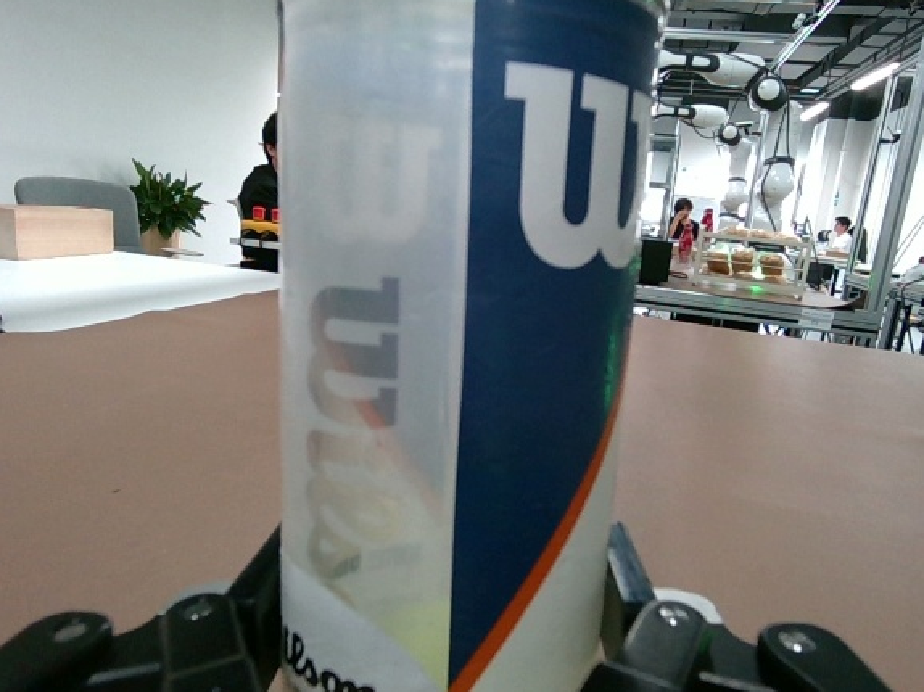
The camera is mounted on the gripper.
> How far laterally do the gripper fingers have to travel to be aligned with the can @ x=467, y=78?
Right: 0.7cm
> up or down in the picture so the gripper points at the can
Up
